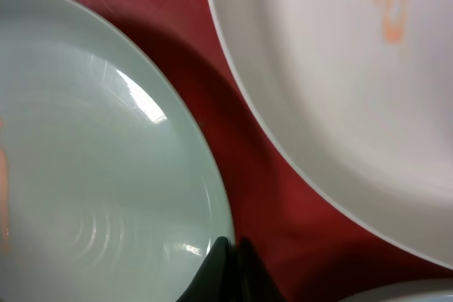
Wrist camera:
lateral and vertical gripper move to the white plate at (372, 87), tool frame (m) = right 0.044 and up 0.053
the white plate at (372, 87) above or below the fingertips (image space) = above
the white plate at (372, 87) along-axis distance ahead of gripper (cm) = 1.5
